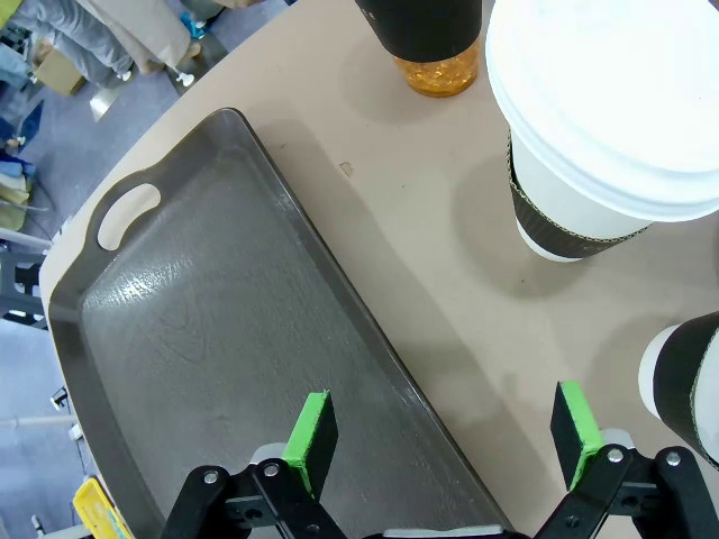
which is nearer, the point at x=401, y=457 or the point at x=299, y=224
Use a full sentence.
Checking the point at x=401, y=457 against the point at x=299, y=224, the one with less depth is the point at x=401, y=457.
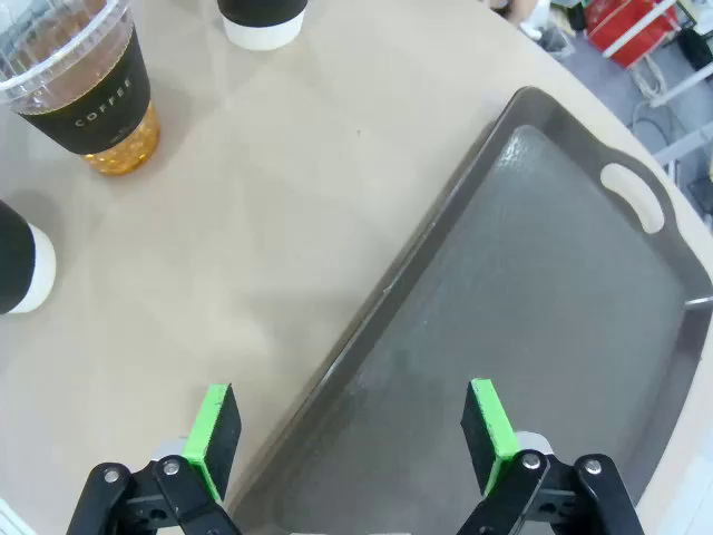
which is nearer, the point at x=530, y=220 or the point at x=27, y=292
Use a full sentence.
Checking the point at x=530, y=220 against the point at x=27, y=292, the one with less depth is the point at x=27, y=292.
